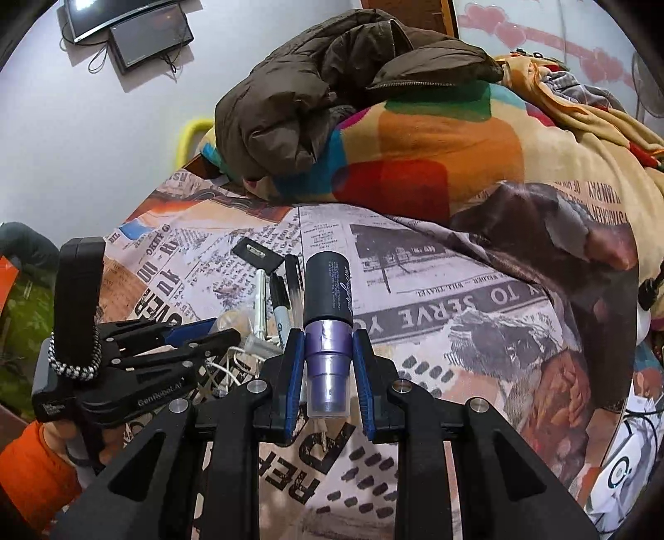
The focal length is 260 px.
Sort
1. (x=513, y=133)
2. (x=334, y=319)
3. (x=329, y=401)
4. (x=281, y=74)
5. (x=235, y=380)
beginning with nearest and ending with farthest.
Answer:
(x=329, y=401), (x=334, y=319), (x=235, y=380), (x=513, y=133), (x=281, y=74)

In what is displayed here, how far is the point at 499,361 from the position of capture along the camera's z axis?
14.8 centimetres

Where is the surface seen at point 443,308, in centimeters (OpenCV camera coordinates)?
(9.5, 2.6, 18.8)

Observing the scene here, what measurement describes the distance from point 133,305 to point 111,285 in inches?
4.40

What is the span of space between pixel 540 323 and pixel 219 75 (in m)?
1.616

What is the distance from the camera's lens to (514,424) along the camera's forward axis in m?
0.117

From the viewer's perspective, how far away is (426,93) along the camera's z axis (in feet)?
0.872

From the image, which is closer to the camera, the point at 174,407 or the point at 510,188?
the point at 174,407

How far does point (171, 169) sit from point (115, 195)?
322mm

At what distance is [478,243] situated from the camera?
0.228 meters

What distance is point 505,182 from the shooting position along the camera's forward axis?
21.1cm

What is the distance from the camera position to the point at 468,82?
24.0 centimetres

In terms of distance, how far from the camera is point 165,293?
29.0cm

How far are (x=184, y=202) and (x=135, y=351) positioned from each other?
0.401 metres

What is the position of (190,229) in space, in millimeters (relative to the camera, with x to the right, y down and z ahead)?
(-220, -75, 374)

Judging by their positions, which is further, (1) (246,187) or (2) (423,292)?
(1) (246,187)

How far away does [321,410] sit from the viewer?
9.9 cm
